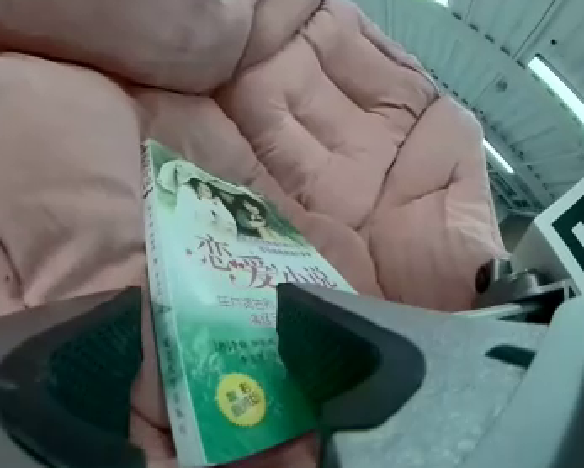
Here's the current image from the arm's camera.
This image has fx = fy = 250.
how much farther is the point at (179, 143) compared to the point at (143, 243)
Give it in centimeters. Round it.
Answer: My estimate is 10 centimeters.
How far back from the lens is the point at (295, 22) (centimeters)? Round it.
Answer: Its depth is about 42 centimeters.
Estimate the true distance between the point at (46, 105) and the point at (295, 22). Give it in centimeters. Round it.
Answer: Looks like 53 centimeters.
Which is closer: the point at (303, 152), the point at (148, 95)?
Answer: The point at (148, 95) is closest.
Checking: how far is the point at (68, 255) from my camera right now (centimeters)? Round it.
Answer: Maybe 8 centimeters.
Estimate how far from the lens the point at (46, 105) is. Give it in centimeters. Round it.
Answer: I'd estimate 7 centimeters.
